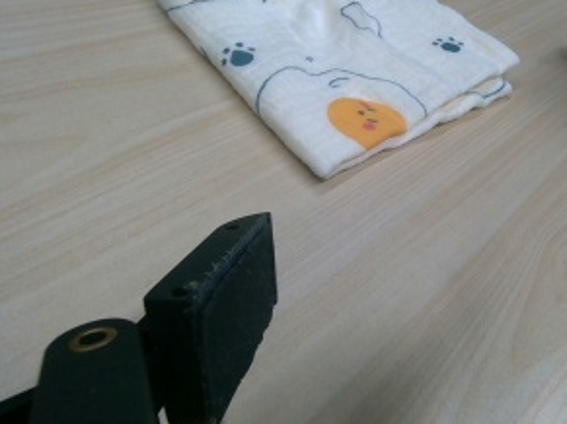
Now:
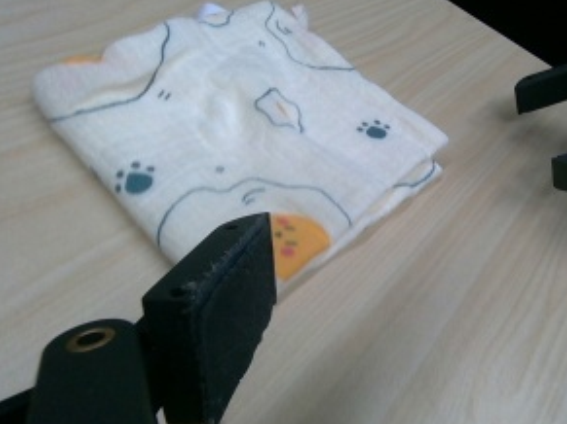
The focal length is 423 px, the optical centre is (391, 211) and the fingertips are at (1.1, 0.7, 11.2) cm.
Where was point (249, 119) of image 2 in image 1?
[335, 24]
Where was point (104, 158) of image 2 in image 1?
[213, 38]
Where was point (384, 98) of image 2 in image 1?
[459, 19]
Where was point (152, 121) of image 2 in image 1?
[253, 16]
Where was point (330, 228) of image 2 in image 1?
[407, 115]
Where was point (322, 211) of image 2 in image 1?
[400, 100]
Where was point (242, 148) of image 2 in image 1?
[328, 46]
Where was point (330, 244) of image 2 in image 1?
[406, 129]
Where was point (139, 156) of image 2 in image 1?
[242, 39]
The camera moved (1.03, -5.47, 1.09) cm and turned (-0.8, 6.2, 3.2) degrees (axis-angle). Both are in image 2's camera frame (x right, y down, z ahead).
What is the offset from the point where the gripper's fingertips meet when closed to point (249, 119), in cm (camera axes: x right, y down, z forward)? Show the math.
Match in image 1: (335, 24)
Lens distortion: small
Corrected for the turn = (335, 24) rotated by (0.8, -6.2, -3.2) degrees = (276, 18)
Shift in y = 18 − 119 = -101 px
Pixels from centre = 18 − 211 = -193 px
Depth = (focal length × move down − pixels from centre × move ahead) ÷ shift = (423 × (-5.47) − (-193) × 1.09) ÷ (-101) = (-2313.81 − (-210.37)) ÷ (-101) = -2103.44 ÷ (-101) = 20.8 cm
Right of the camera = (x − centre x) × depth ÷ focal length = (249 − 391) × 20.8 ÷ 423 = -7.0 cm
Down from the camera = (y − centre y) × depth ÷ focal length = (119 − 211) × 20.8 ÷ 423 = -4.5 cm
From the fingertips = (right, down, depth) − fingertips = (-7.0, -4.5, 20.8) − (1.1, 0.7, 11.2) = (-8.1, -5.2, 9.6) cm
Would closing now pinch that exact spot? no
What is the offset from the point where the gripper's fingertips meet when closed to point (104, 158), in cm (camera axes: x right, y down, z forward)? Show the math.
Match in image 1: (213, 38)
Lens distortion: small
Corrected for the turn = (213, 38) rotated by (0.8, -6.2, -3.2) degrees = (145, 33)
Shift in y = 33 − 158 = -125 px
Pixels from centre = 33 − 211 = -178 px
Depth = (focal length × move down − pixels from centre × move ahead) ÷ shift = (423 × (-5.47) − (-178) × 1.09) ÷ (-125) = (-2313.81 − (-194.02)) ÷ (-125) = -2119.79 ÷ (-125) = 17.0 cm
Right of the camera ≈ -11.7 cm
Down from the camera ≈ -2.1 cm
From the fingertips = (right, down, depth) − fingertips = (-11.7, -2.1, 17.0) − (1.1, 0.7, 11.2) = (-12.8, -2.8, 5.8) cm
Would closing now pinch that exact spot? no
